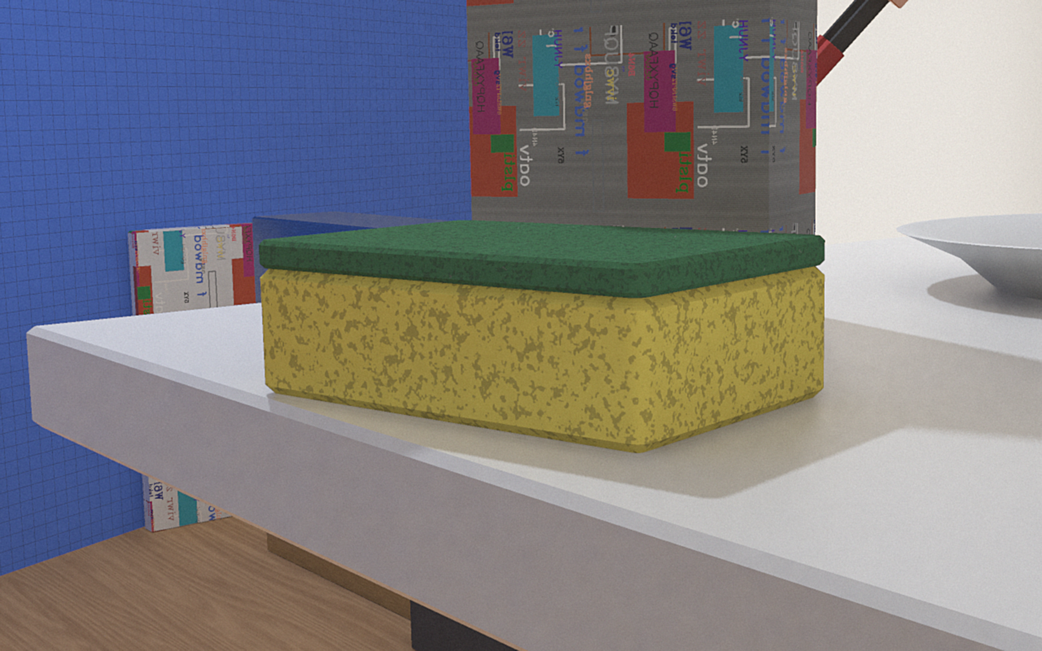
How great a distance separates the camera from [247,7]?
3.717 meters

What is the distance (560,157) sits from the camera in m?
0.401

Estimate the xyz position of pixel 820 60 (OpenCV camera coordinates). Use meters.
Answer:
(0.219, -0.194, 1.056)

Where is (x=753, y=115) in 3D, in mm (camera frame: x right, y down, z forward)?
(60, -54, 372)

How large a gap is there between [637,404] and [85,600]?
292.6cm

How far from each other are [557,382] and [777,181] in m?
0.145

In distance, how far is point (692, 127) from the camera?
0.380 m

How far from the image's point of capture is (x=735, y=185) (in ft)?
1.236

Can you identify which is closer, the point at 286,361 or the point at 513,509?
the point at 513,509

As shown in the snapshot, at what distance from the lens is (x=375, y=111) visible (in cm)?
421.0

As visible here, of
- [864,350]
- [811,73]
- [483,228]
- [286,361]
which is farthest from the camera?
[811,73]

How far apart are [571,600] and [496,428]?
0.052m

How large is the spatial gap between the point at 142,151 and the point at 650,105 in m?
3.207

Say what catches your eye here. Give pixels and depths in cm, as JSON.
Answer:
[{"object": "sponge", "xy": [549, 325], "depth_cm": 25.4}]

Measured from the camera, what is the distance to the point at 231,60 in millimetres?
3676

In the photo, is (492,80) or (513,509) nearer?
(513,509)

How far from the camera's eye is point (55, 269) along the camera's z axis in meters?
3.227

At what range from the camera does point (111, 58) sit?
3331 millimetres
